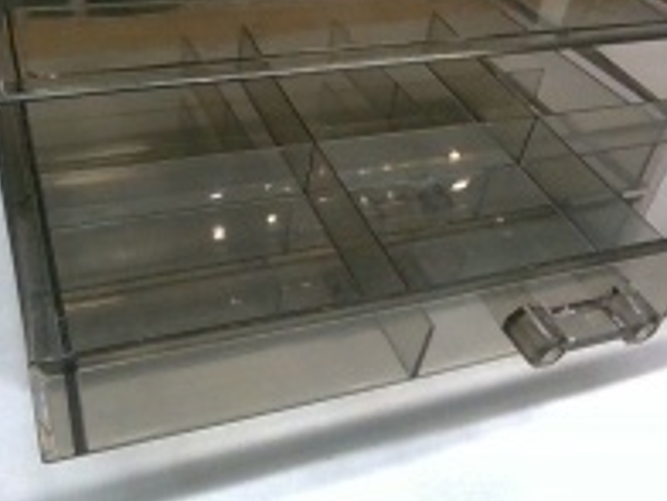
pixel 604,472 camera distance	9.5 inches
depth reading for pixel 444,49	8.4 inches
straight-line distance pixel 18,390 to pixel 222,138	4.2 inches
